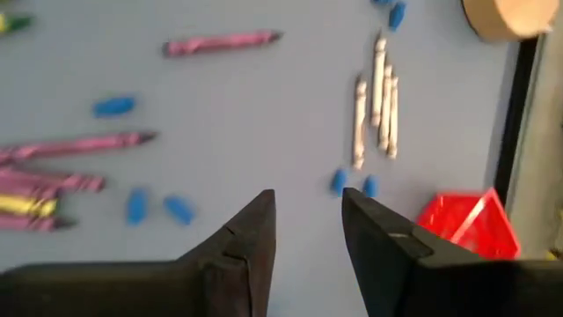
If a plate must go to the right of both the pink crayon located at <177, 48> and the yellow crayon located at <22, 206> in the image, which one must it go beside, the yellow crayon located at <22, 206> or the pink crayon located at <177, 48>? -> the pink crayon
If you cut out the pink crayon located at <177, 48> and the yellow crayon located at <22, 206> and pasted them in a row keeping their left-to-right order, which would be leftmost, the yellow crayon located at <22, 206> or the pink crayon located at <177, 48>? -> the yellow crayon
Taking image rows numbered from the bottom, is the row of the pink crayon located at <177, 48> minus the row of the yellow crayon located at <22, 206> positive or negative? -> positive
